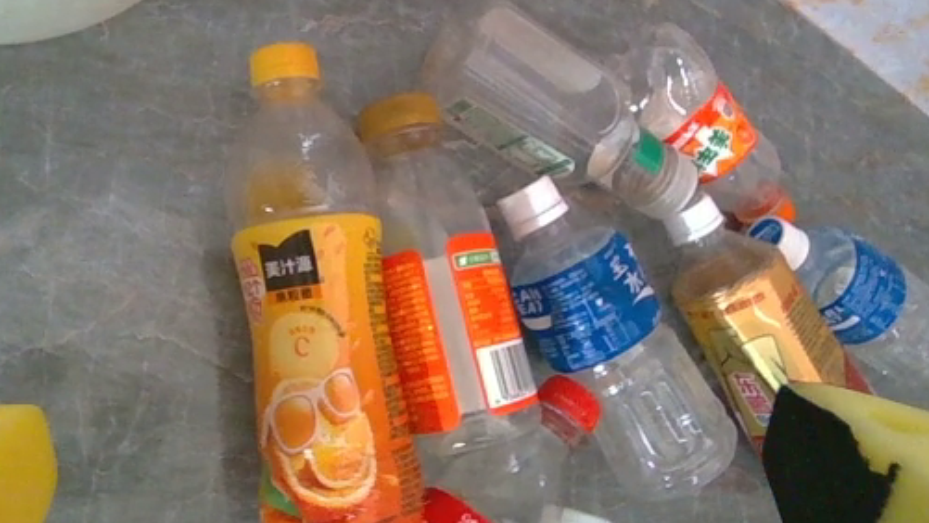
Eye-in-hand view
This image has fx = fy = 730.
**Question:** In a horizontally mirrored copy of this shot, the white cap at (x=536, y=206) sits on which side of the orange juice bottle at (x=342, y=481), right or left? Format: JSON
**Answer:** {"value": "left"}

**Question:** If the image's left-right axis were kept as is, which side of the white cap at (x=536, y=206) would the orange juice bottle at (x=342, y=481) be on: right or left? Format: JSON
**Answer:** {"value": "left"}

